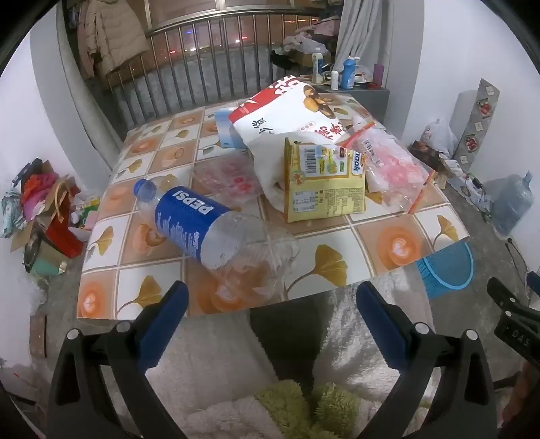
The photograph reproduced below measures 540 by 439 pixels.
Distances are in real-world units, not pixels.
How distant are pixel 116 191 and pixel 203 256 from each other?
0.29 meters

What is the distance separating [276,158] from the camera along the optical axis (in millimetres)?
222

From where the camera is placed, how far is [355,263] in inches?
8.02

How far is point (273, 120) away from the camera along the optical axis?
262 millimetres

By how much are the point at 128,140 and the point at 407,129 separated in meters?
1.52

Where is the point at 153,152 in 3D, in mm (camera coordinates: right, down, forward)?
(-257, -168, 388)

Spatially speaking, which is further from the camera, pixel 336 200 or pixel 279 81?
pixel 279 81

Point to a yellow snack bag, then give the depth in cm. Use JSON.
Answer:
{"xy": [323, 182], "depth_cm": 21.4}

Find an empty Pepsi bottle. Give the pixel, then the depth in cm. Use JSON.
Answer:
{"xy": [203, 224], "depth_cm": 16.7}

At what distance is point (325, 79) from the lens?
885 mm

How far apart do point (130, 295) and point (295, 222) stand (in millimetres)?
213

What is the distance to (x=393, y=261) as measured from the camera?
7.91 inches

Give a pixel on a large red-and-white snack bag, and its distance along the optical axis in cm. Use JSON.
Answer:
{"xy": [287, 114], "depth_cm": 25.8}

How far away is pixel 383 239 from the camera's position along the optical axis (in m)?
0.22

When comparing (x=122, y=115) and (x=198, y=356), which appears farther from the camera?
(x=122, y=115)

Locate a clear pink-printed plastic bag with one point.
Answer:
(391,162)

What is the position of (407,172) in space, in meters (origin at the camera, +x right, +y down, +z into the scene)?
(0.214, -0.087, 0.264)

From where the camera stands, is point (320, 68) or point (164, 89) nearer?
point (320, 68)

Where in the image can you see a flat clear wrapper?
[229, 179]

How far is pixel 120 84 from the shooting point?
1.41m

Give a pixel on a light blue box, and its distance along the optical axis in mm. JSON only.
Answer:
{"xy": [226, 128], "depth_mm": 334}

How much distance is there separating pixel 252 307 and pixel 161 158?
1.135 ft

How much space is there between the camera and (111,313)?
17.4 cm
